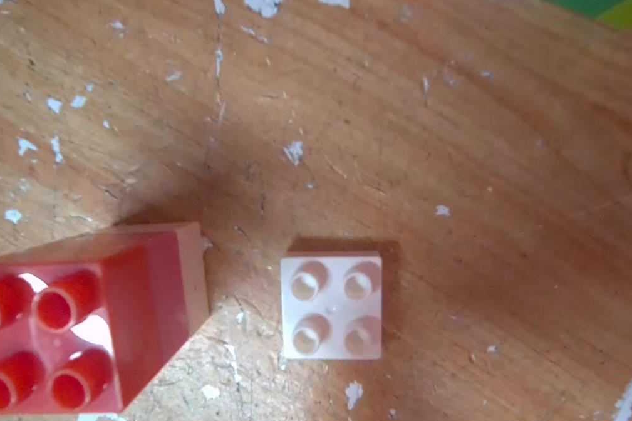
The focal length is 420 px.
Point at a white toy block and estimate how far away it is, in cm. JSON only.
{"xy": [331, 282], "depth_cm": 13.5}
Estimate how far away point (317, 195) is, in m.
0.137
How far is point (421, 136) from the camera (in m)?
0.132
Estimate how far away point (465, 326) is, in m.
0.141
